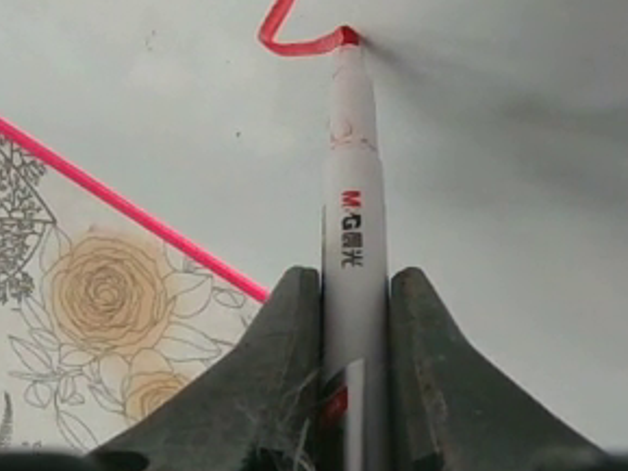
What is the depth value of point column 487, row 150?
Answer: Roughly 0.187 m from the viewpoint.
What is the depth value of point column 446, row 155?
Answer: Roughly 0.193 m from the viewpoint.
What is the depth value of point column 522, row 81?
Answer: Roughly 0.170 m from the viewpoint.
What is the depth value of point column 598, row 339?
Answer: Roughly 0.213 m from the viewpoint.
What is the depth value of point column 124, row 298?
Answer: Roughly 0.307 m from the viewpoint.
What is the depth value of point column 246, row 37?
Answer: Roughly 0.196 m from the viewpoint.
